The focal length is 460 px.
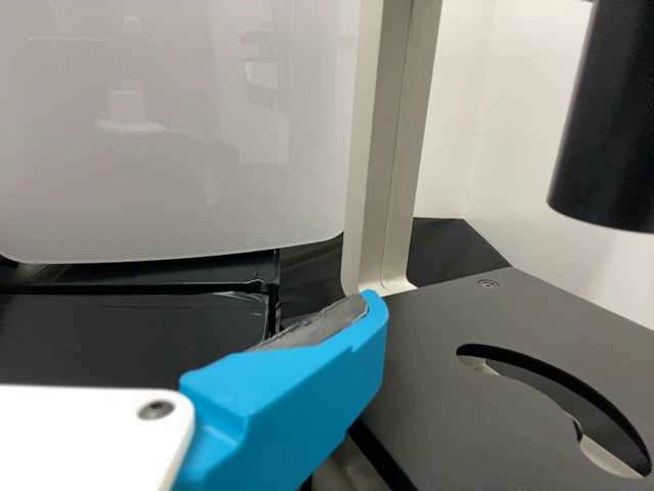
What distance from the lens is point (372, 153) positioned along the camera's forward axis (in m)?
0.288
